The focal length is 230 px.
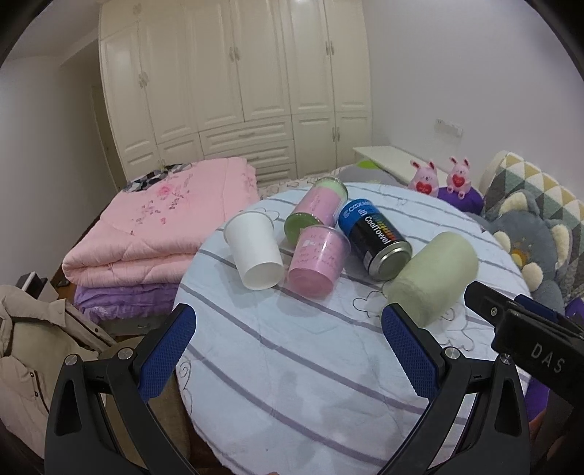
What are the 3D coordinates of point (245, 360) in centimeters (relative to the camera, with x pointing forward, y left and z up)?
(20.1, 4.2, -12.0)

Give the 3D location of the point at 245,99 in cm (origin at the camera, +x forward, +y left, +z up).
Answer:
(154.1, 33.6, 113.8)

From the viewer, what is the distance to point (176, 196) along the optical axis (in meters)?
0.96

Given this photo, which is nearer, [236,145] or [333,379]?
[333,379]

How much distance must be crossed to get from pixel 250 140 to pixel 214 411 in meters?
1.90

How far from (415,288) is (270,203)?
0.34 meters

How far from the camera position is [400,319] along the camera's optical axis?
0.09 m

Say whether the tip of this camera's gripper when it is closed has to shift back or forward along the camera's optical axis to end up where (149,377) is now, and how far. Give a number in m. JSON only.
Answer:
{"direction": "back", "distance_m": 0.071}

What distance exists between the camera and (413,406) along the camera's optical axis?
136 mm

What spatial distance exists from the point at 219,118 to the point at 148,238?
1326mm

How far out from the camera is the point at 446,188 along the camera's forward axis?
73.8 cm

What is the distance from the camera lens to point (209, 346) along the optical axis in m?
0.21

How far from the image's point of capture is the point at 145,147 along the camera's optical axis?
5.038 ft

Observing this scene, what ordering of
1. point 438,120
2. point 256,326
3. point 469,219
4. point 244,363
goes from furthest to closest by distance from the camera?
point 438,120 > point 469,219 > point 256,326 > point 244,363

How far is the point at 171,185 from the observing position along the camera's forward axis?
1.06 metres

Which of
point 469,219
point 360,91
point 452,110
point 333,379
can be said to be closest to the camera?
point 333,379

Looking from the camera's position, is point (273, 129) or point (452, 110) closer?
point (452, 110)

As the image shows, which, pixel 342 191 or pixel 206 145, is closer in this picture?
pixel 342 191

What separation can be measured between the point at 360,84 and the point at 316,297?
2.10m

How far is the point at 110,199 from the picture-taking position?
2592 millimetres

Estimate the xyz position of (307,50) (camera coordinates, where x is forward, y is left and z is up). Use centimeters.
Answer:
(136.7, -16.9, 156.8)

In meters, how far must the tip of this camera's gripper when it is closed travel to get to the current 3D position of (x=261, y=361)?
0.11

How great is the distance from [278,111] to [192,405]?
76.26 inches

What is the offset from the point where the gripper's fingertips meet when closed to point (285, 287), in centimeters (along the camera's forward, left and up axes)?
(14.8, 0.1, -2.4)

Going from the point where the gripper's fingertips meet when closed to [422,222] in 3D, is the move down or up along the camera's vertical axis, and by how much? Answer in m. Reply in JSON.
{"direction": "up", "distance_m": 0.067}

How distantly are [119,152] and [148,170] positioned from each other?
0.35 meters

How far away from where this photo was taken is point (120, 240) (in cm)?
69.3
